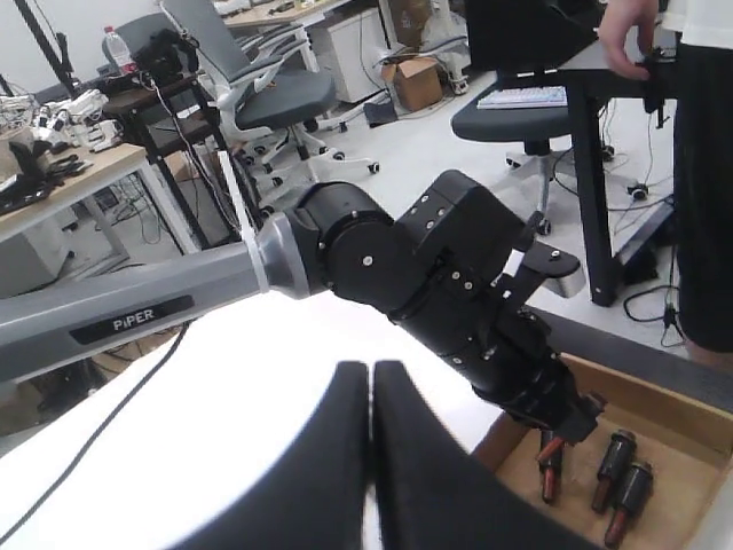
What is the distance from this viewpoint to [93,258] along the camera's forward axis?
111.89 inches

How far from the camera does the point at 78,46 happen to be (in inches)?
139.42

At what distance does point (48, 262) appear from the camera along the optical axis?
8.992 feet

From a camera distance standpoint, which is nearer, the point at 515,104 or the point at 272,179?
the point at 515,104

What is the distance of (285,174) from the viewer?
2928 mm

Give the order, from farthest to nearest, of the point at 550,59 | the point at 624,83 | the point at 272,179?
1. the point at 272,179
2. the point at 550,59
3. the point at 624,83

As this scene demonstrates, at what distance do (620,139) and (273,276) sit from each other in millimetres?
2293

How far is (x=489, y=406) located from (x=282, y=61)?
2.185 metres

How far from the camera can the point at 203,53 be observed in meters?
2.270

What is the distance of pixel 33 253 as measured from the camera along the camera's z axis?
2.665m

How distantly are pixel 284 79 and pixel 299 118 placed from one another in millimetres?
524

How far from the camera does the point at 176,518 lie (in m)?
0.564

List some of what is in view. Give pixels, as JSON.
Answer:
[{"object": "desk", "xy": [641, 80]}]

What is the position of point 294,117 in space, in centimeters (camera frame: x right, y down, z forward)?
(-32.0, -57.0, 245.2)

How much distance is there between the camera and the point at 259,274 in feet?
1.111

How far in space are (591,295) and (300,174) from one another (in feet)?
5.466

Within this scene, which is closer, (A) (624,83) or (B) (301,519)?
(B) (301,519)

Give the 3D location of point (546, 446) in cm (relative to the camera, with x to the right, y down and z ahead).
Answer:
(15.3, 16.9, 48.4)
